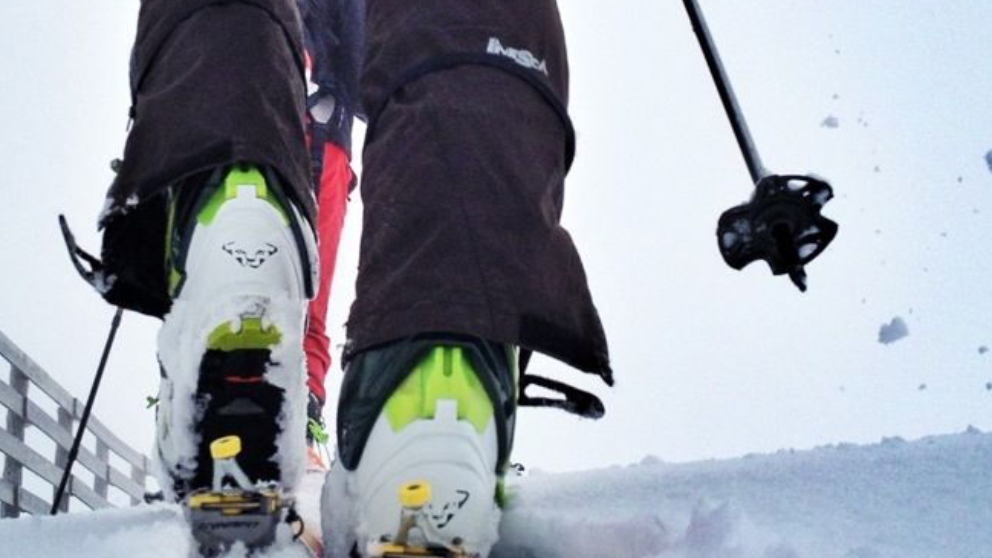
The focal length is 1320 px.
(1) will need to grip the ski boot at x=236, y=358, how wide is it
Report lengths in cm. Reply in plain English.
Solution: Best guess: 11.2 cm.
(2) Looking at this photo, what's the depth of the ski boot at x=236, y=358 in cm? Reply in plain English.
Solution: Close to 105.7 cm.
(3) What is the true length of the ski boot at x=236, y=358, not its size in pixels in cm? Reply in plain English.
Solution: It comes to about 30.7 cm.
